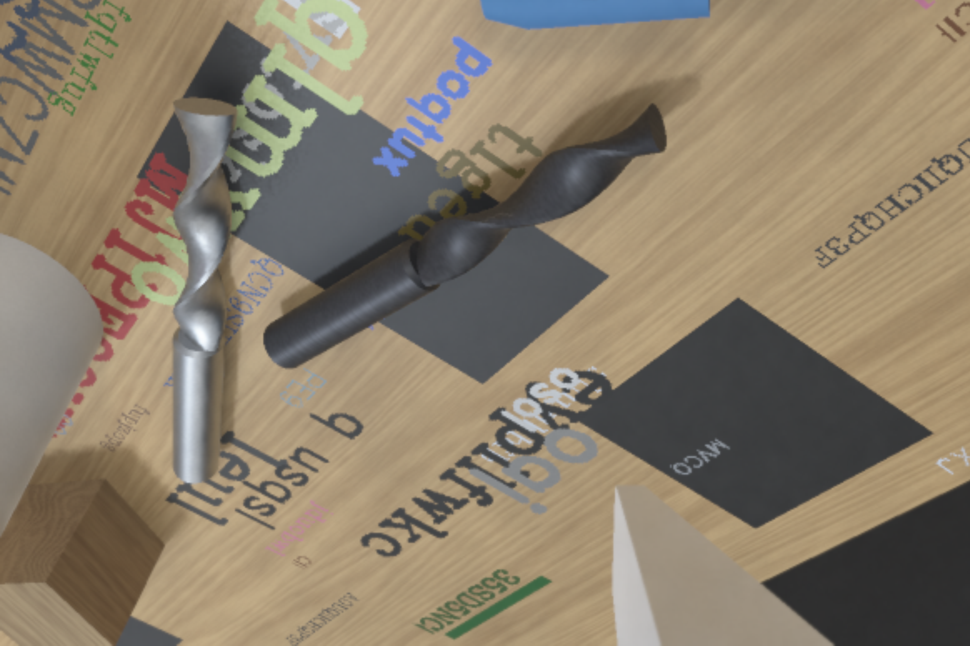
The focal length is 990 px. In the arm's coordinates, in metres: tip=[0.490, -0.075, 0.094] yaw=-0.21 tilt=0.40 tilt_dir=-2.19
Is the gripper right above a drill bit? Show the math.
Drill bit: at (457, 243)
Going straight down, the gripper lands at: (424, 163)
Error right in the image ≈ 0.008 m
Error up in the image ≈ -0.013 m
Image right, in the arm's axes = (cos(yaw), sin(yaw)) = (cos(-0.21), sin(-0.21)) = (0.978, -0.208)
Image up, in the arm's axes = (-sin(yaw), cos(yaw)) = (0.208, 0.978)
Move = error right × image right + error up × image up = 0.008 × (0.978, -0.208) + (-0.013) × (0.208, 0.978) = (0.005, -0.014) m
New position = tip + move = (0.490, -0.075) + (0.005, -0.014) = (0.495, -0.089) m
Length of the move = √(0.005² + (-0.014)²) = 0.015 m
Lined up (within 0.02 m)? 0.015 < 0.02, so yes
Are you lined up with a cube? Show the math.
Cube: at (72, 565)
Going straight down, the gripper lands at: (424, 163)
Error right in the image ≈ -0.106 m
Error up in the image ≈ -0.134 m
Image right, in the arm's axes = (cos(yaw), sin(yaw)) = (cos(-0.21), sin(-0.21)) = (0.978, -0.208)
Image up, in the arm's axes = (-sin(yaw), cos(yaw)) = (0.208, 0.978)
Move = error right × image right + error up × image up = -0.106 × (0.978, -0.208) + (-0.134) × (0.208, 0.978) = (-0.132, -0.109) m
New position = tip + move = (0.490, -0.075) + (-0.132, -0.109) = (0.358, -0.184) m
Length of the move = √((-0.132)² + (-0.109)²) = 0.171 m
Lined up (within 0.02 m)? 0.171 ≥ 0.02, so no
